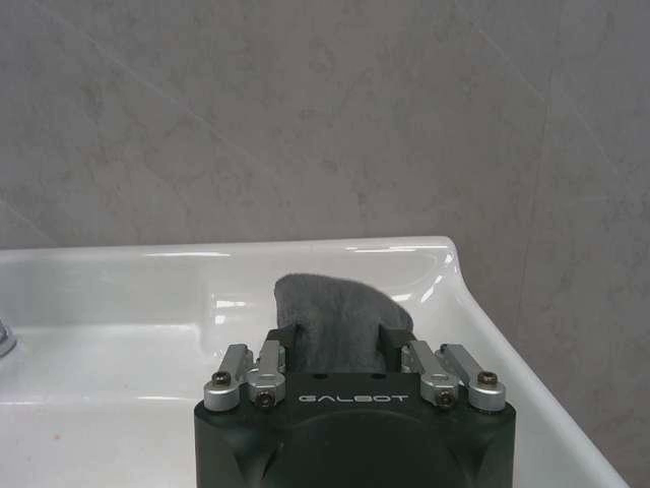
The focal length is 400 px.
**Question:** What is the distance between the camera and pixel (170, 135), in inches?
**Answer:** ~13.2 inches

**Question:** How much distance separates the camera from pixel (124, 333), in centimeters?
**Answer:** ~35.1 centimeters

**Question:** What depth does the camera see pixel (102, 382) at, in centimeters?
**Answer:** ~30.3 centimeters

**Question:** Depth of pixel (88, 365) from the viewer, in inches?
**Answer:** ~12.6 inches

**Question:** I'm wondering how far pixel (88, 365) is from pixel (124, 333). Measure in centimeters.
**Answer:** ~3.9 centimeters

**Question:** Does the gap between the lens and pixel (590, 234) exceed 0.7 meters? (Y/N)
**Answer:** N

